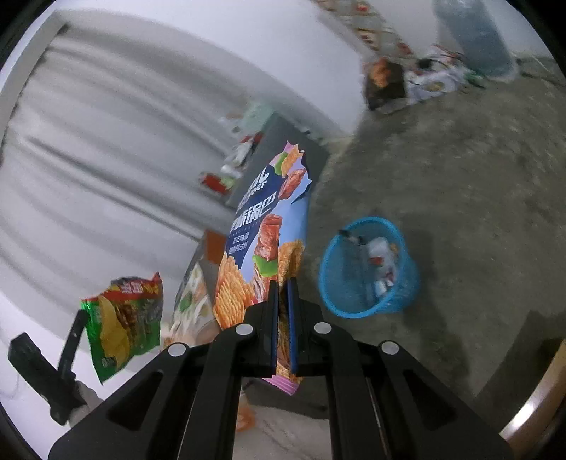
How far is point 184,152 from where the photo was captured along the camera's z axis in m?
1.194

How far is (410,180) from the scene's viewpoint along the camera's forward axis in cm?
65.4

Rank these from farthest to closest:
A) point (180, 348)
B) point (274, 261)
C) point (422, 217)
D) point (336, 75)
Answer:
point (336, 75) → point (422, 217) → point (274, 261) → point (180, 348)

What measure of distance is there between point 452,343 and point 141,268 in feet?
5.065

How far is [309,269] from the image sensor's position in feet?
3.065

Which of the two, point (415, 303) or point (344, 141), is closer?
point (415, 303)

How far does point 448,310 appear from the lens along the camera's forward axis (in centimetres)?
40.4

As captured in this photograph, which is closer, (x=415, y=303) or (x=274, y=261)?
(x=274, y=261)

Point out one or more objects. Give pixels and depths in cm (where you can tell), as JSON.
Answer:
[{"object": "green chip bag", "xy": [124, 318]}, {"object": "blue-and-orange cracker bag", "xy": [262, 241], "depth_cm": 14.6}, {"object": "blue basket", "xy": [368, 272], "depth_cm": 53.2}, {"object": "concrete floor", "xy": [460, 212], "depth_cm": 46.2}]

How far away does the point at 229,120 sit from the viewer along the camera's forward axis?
1136 millimetres

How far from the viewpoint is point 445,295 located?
428mm

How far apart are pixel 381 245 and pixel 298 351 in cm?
47.5

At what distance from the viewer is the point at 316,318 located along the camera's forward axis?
88mm

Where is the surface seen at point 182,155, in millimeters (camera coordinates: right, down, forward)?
(-610, -485, 1194)

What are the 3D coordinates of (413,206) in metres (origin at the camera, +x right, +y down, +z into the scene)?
(0.433, -0.089, 0.613)

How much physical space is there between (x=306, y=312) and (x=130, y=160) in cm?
140.7

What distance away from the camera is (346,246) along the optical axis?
59.1 centimetres

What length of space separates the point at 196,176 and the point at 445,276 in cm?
134.5
